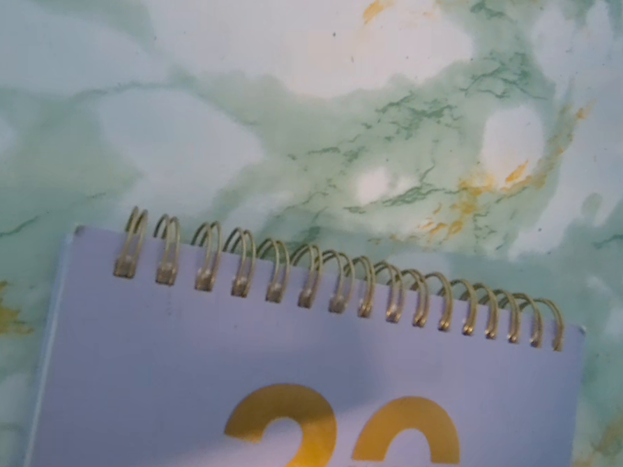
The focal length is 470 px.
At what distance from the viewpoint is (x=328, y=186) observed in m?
0.126

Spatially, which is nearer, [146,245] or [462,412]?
[146,245]

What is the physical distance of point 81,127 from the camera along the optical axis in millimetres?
94

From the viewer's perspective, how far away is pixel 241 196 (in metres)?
0.113

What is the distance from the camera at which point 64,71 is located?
92 mm

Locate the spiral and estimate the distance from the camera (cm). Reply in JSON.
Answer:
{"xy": [339, 279], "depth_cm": 12.0}

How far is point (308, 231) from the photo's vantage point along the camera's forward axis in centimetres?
12.3

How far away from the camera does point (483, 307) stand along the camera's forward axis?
147 mm

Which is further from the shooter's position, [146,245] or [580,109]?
[580,109]

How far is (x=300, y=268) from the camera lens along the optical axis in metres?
0.120

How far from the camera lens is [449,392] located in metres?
0.140

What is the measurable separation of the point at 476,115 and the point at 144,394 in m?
0.120

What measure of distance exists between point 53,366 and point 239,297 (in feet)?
0.138

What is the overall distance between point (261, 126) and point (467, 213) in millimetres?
70

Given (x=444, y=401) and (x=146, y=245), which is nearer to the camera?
(x=146, y=245)

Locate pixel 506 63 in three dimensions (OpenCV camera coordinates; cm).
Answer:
(5.7, -4.9, 16.0)

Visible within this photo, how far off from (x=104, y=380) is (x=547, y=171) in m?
0.149

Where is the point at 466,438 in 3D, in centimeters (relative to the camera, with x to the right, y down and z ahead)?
(4.2, 5.4, 14.3)
